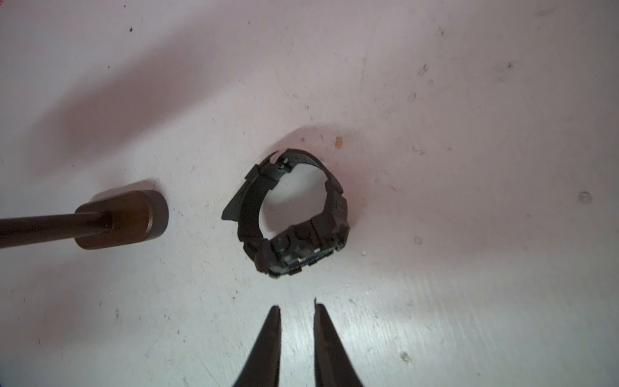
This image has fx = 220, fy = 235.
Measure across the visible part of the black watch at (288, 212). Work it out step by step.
Real span ≈ 7.0 cm
Opposite edges: (243, 244), (337, 180)
Span in the image = √((337 − 243)² + (244 − 180)²) = 114 px
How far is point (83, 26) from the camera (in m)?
0.258
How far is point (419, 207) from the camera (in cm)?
13.5
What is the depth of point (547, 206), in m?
0.114
